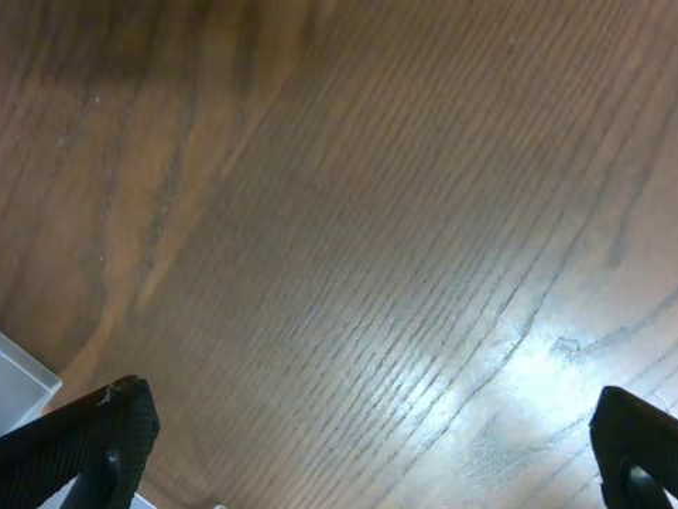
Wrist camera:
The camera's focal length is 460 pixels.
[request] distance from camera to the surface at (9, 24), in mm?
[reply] approx. 196 mm
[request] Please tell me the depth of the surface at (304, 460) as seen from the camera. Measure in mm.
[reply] approx. 249 mm
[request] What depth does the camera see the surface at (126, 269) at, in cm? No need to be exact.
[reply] approx. 22 cm
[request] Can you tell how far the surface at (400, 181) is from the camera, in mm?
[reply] approx. 210 mm
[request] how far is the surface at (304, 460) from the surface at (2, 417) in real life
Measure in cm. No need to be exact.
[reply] approx. 15 cm
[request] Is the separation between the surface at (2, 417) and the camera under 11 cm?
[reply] no
